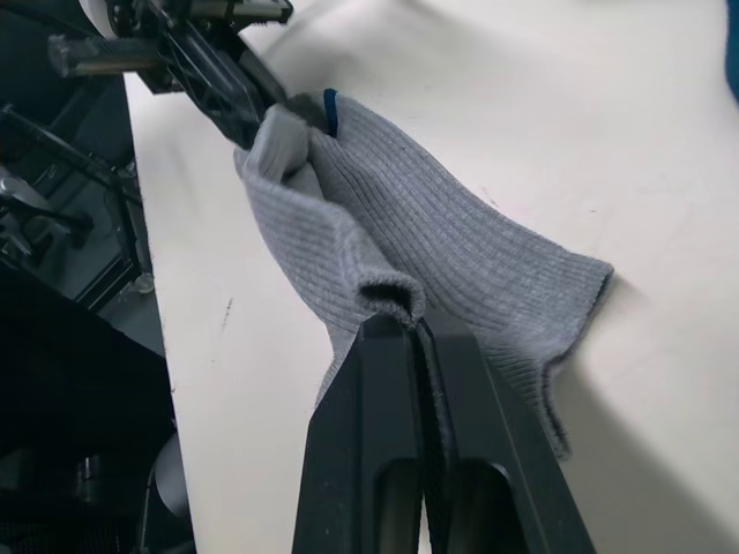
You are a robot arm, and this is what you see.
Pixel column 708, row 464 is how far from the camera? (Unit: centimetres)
10.9 cm

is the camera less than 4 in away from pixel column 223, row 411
no

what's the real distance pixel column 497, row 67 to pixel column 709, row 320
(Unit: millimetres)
140 mm

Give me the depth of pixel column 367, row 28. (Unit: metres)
0.275 m

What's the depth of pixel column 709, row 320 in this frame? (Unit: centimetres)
12.1 cm

